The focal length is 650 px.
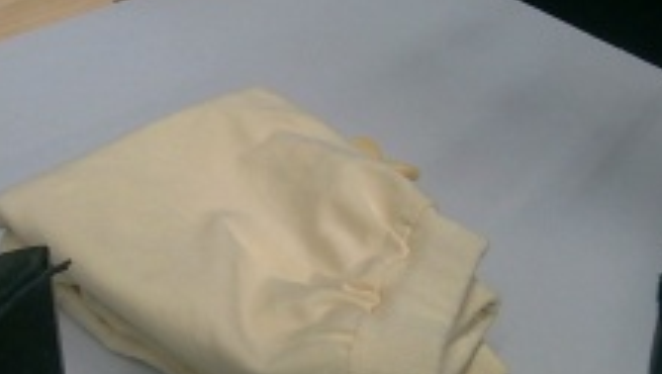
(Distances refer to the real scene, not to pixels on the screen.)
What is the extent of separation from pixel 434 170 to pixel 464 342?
15.4cm

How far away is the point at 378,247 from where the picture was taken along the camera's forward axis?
264 millimetres

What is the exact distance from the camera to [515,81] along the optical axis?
18.80 inches

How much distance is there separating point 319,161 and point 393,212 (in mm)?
46

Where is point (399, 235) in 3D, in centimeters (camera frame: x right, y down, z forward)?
(2.7, 2.0, 26.6)

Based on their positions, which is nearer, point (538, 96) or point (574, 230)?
point (574, 230)

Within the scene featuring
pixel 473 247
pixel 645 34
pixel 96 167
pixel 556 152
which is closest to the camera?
pixel 473 247

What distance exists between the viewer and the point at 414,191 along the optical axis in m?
0.28

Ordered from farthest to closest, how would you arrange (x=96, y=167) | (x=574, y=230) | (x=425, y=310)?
(x=574, y=230)
(x=96, y=167)
(x=425, y=310)

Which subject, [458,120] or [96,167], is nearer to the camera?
[96,167]

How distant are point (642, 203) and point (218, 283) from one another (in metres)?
0.28

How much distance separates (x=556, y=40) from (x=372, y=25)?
0.507 feet

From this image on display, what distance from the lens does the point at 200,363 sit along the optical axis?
0.21 m

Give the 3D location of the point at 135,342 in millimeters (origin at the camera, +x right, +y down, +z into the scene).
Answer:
(-79, 62, 250)

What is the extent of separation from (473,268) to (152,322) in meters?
0.12

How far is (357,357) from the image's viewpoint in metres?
0.20

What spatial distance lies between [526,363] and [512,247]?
7.3 cm

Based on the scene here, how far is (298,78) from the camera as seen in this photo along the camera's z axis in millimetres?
428

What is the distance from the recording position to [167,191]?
0.28 meters

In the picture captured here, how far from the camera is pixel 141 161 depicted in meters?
0.29

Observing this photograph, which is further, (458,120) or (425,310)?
(458,120)

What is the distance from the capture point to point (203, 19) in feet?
1.52

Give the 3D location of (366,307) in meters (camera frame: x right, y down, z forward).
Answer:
(0.012, 0.043, 0.229)
